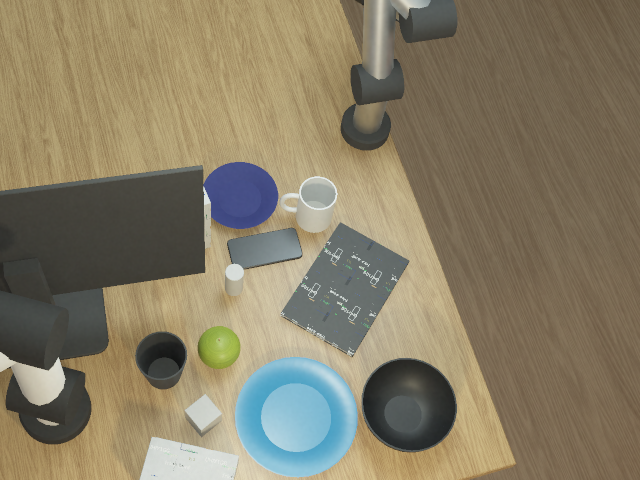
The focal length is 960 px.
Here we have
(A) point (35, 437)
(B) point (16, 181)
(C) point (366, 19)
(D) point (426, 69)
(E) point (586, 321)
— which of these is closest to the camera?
(A) point (35, 437)

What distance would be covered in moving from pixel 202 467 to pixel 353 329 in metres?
0.399

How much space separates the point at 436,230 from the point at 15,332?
5.799ft

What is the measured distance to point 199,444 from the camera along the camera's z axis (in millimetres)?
1746

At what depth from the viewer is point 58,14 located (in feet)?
7.024

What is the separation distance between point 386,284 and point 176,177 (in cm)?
61.5

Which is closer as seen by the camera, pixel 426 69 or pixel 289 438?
pixel 289 438

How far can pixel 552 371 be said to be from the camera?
109.30 inches

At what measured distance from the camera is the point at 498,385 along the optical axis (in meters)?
2.741

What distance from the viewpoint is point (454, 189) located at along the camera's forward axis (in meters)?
3.017

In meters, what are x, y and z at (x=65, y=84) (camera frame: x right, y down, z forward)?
(-0.547, -0.334, 2.061)

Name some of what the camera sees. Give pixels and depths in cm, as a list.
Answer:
- book (345, 289): 189.8 cm
- plate (296, 417): 178.2 cm

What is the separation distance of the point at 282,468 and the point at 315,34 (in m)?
0.995

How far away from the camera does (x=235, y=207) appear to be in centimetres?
196.4

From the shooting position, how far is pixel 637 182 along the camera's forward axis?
3.097 meters

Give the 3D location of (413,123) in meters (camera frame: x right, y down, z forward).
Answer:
(0.304, -0.378, 3.113)

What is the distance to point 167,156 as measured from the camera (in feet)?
6.583

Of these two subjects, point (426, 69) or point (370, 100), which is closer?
point (370, 100)
